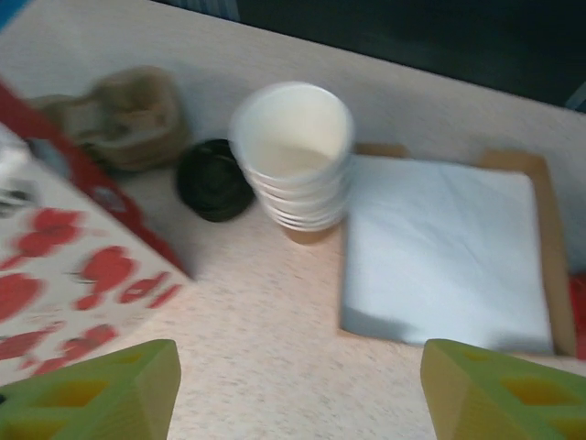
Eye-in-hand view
Could you figure out which of point column 560, row 90 and point column 110, row 231 is farther away? Tell me briefly. -> Point column 560, row 90, by depth.
Estimate the extra distance from the camera to point column 92, row 283 compared with point column 22, row 184. Tell me briefly. -> Approximately 99 millimetres.
Compare the depth of point column 492, row 424 and point column 508, row 269. Which is farther? Tell me briefly. -> Point column 508, row 269, by depth.
Looking at this photo, what's the depth of point column 438, row 62? Answer in a sentence. -> Point column 438, row 62 sits about 490 millimetres away.
